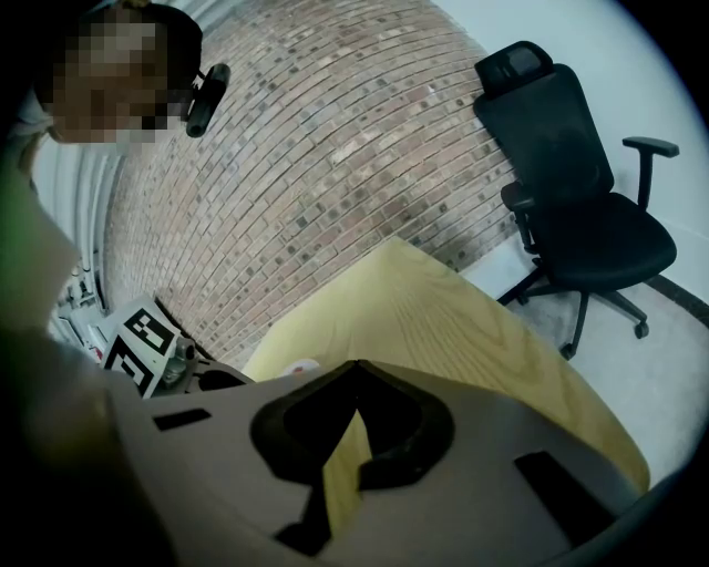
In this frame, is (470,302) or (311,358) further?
(311,358)

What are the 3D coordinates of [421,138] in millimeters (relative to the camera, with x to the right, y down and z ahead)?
(266, -569, 534)

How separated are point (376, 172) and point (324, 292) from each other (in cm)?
51.2

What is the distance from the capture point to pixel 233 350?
102.7 centimetres

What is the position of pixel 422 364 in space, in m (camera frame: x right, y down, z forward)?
(0.056, 0.073, 0.126)

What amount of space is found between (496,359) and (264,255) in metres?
0.86

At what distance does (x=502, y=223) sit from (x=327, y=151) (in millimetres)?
881

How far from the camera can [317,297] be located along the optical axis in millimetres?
533

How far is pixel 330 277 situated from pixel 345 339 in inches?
22.39

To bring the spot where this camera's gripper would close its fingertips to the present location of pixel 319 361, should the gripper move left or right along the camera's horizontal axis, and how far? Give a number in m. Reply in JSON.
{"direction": "left", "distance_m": 0.046}

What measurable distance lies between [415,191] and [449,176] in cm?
16.6

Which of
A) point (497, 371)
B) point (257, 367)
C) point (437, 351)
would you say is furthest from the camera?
point (257, 367)

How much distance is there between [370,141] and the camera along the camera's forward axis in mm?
549

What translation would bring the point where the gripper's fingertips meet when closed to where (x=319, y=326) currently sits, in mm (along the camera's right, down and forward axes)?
(-68, 45, 226)

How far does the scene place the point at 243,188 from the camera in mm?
615

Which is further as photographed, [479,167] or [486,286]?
[486,286]

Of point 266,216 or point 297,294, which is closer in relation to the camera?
point 266,216

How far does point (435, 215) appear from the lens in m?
0.66

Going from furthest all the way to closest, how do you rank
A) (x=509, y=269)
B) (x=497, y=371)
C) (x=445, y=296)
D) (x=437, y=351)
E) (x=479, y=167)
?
(x=509, y=269) → (x=479, y=167) → (x=445, y=296) → (x=437, y=351) → (x=497, y=371)

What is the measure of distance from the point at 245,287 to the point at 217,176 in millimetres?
583

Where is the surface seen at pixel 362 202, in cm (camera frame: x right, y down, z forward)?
(2.8, -31.5, 64.8)

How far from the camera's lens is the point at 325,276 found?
78.3 centimetres

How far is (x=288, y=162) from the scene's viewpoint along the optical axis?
58.0 centimetres

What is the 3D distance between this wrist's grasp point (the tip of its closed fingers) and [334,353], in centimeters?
12.8

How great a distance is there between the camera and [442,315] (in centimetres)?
15.4

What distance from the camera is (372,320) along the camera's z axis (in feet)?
0.75

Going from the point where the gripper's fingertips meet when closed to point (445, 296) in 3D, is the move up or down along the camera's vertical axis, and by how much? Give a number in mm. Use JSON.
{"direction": "up", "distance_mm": 34}
